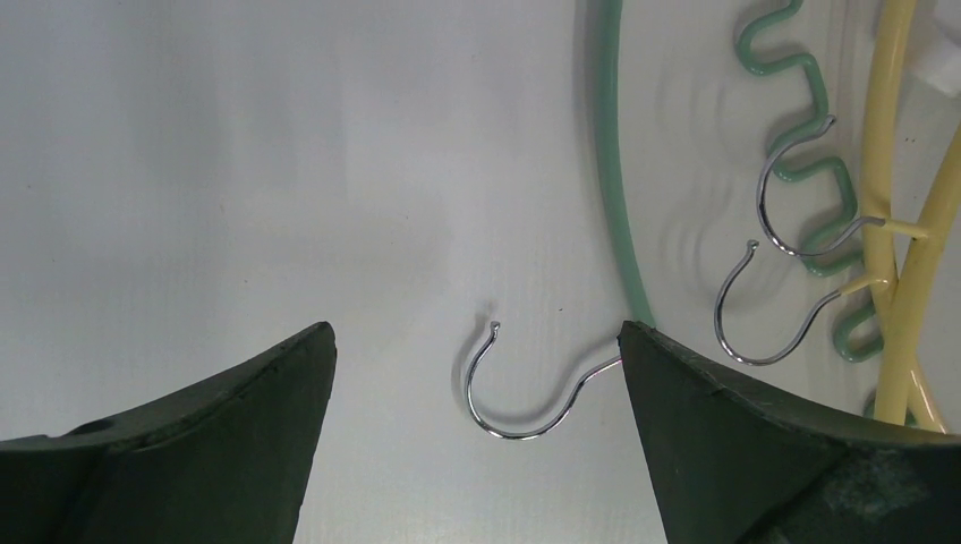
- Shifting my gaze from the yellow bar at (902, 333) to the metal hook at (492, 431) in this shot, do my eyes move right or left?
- Left.
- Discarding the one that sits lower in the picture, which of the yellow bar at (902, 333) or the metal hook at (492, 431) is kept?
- The yellow bar.
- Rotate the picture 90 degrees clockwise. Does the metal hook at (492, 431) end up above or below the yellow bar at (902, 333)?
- Above.
